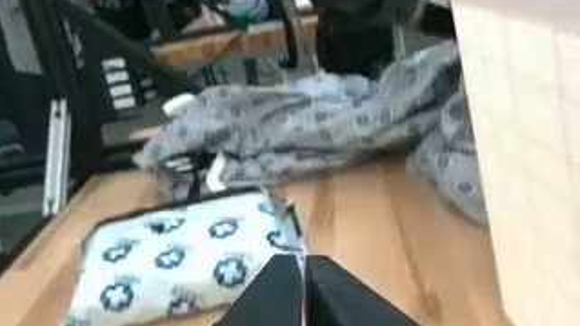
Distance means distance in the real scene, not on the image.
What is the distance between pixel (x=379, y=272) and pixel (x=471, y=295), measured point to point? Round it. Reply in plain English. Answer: distance from pixel (x=379, y=272) to pixel (x=471, y=295) is roughly 7 cm
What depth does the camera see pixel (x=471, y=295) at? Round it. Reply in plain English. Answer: The camera is separated from pixel (x=471, y=295) by 39 cm.
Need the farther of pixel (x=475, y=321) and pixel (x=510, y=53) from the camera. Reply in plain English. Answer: Comparing pixel (x=475, y=321) with pixel (x=510, y=53), the object at greater depth is pixel (x=475, y=321).
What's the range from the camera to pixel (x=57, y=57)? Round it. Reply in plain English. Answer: The picture puts pixel (x=57, y=57) at a depth of 71 cm.
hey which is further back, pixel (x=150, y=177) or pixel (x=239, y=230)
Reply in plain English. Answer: When pixel (x=150, y=177) and pixel (x=239, y=230) are compared by camera distance, the farther is pixel (x=150, y=177).
